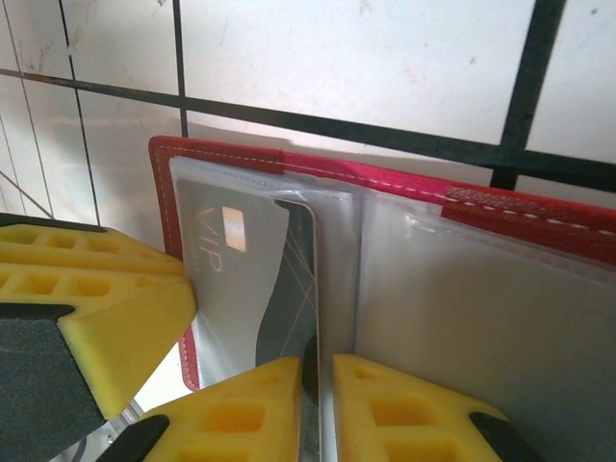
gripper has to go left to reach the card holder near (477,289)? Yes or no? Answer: no
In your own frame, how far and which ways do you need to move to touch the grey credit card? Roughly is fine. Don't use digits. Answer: left by two centimetres, then up by three centimetres, then forward by two centimetres
